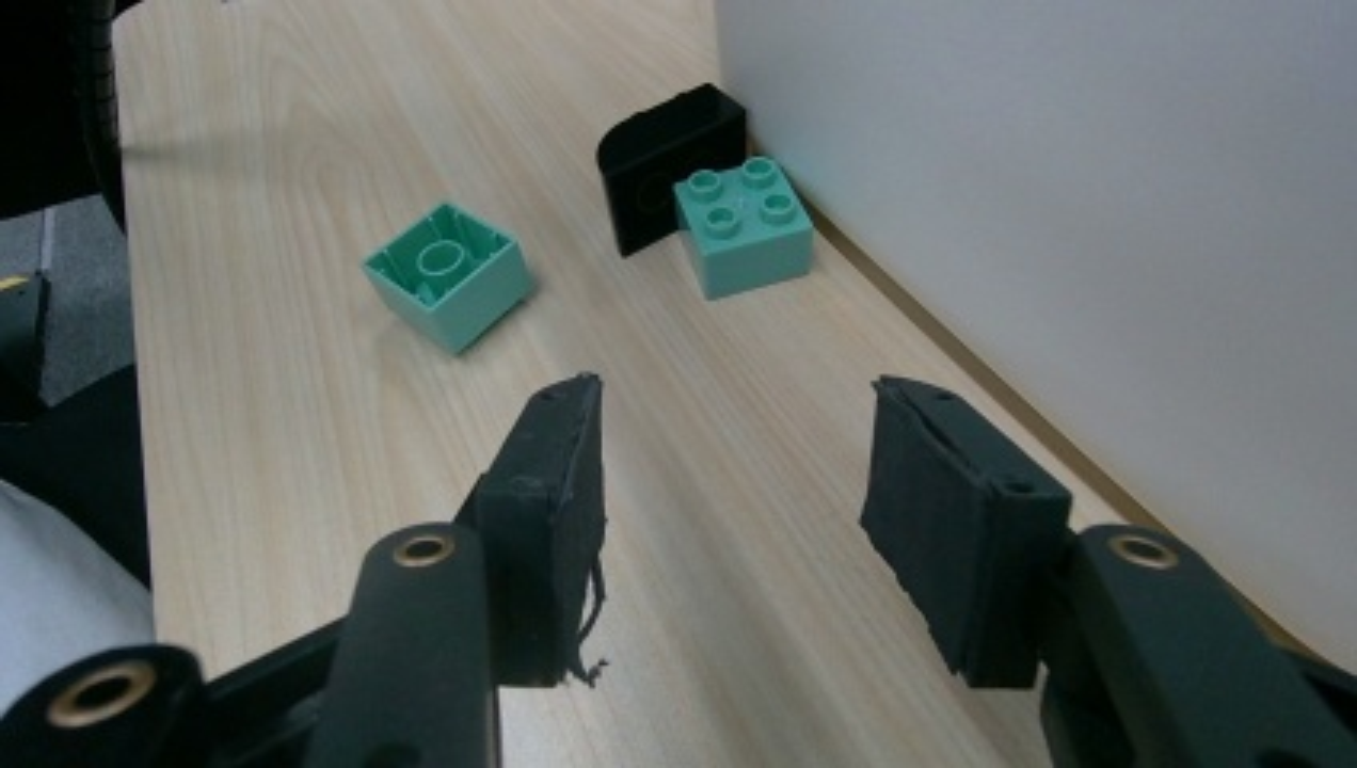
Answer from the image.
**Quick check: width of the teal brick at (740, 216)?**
1.3 inches

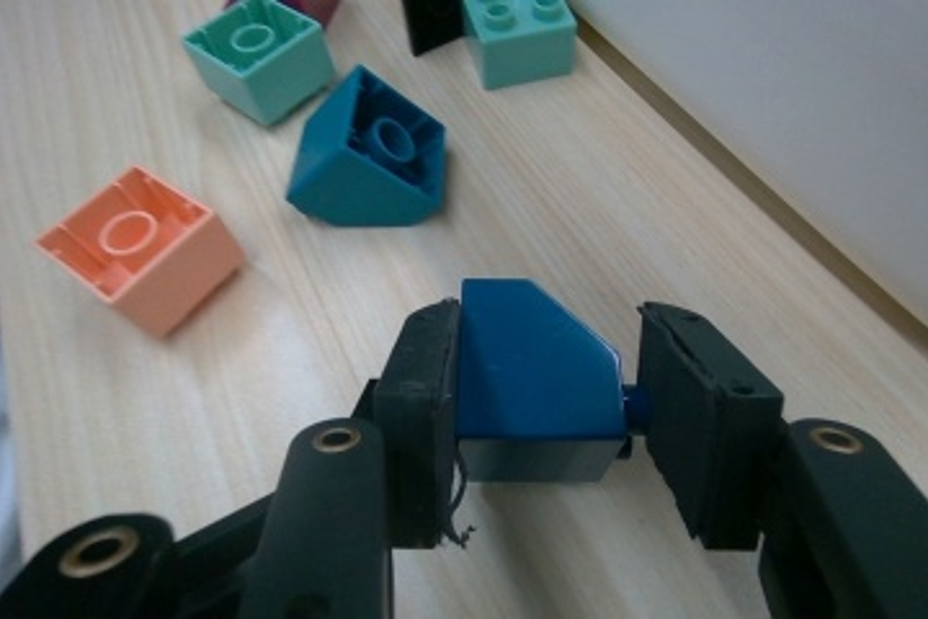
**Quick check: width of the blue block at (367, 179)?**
1.7 inches

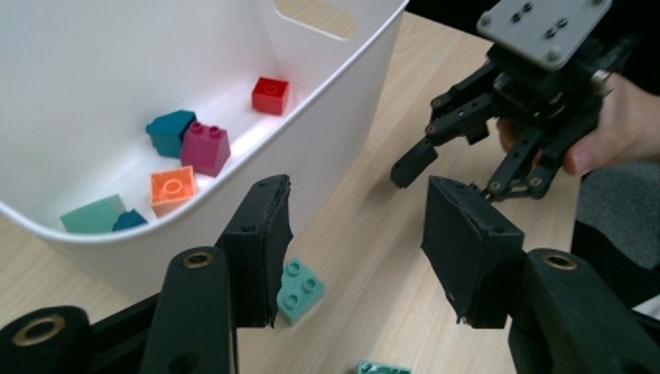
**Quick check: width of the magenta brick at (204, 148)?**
1.5 inches

